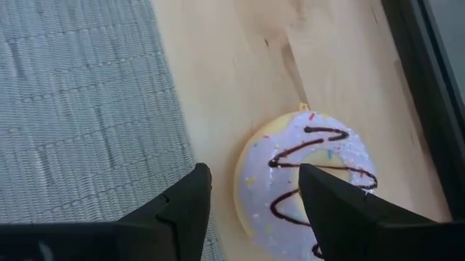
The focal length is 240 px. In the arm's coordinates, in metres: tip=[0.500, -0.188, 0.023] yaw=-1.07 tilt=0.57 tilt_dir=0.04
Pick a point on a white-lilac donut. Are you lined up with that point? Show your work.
White-lilac donut: at (272, 185)
Spot straight below the gripper: (248, 171)
Offset right in the image ~ 0.011 m
Offset up in the image ~ -0.006 m
Image right, in the arm's axes = (cos(yaw), sin(yaw)) = (cos(-1.07), sin(-1.07)) = (0.480, -0.877)
Image up, in the arm's axes = (-sin(yaw), cos(yaw)) = (0.877, 0.480)
Move = offset right * image right + offset up * image up = 0.011 * (0.480, -0.877) + (-0.006) * (0.877, 0.480) = (0.000, -0.013) m
Goal = tip + move = (0.500, -0.188) + (0.000, -0.013) = (0.500, -0.201) m
Length of the move = sqrt(0.000**2 + (-0.013)**2) = 0.013 m
Lined up (within 0.02 m)? 0.013 < 0.02, so yes
